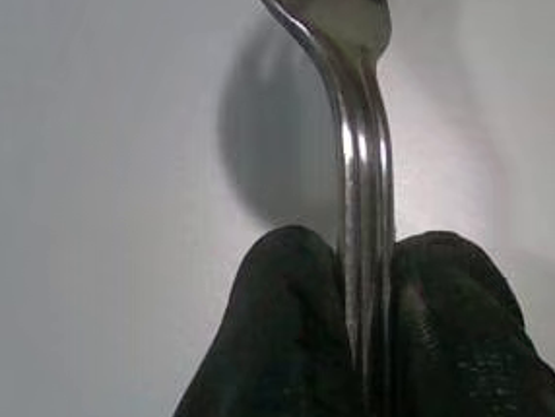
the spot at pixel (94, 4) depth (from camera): 14.1 centimetres
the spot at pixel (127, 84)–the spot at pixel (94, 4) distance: 1.7 centimetres
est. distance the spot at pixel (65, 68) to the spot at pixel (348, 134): 6.2 centimetres
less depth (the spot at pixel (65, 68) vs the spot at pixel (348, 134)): The spot at pixel (348, 134)
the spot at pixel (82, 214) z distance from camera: 13.3 centimetres
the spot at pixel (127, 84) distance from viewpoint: 13.8 centimetres
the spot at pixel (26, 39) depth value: 14.2 centimetres
